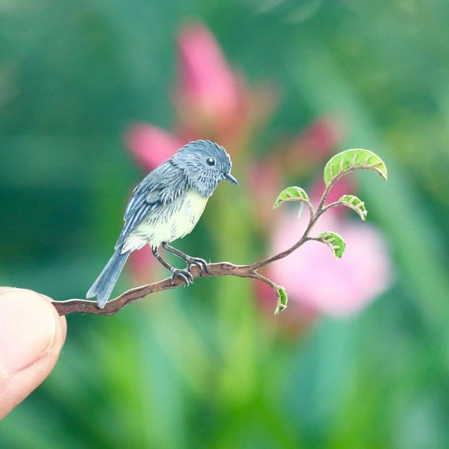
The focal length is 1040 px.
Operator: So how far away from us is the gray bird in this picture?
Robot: The depth is 19.1 centimeters.
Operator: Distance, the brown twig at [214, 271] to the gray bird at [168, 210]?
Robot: Approximately 1.4 centimeters.
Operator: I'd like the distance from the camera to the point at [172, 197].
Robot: Looks like 19.1 centimeters.
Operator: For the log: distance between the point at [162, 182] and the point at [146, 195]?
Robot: ~0.4 centimeters
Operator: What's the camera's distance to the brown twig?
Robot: Looks like 19.1 centimeters.
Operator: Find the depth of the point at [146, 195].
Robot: I'd say 19.3 centimeters.
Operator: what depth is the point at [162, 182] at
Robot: The point at [162, 182] sits about 19.3 centimeters away.
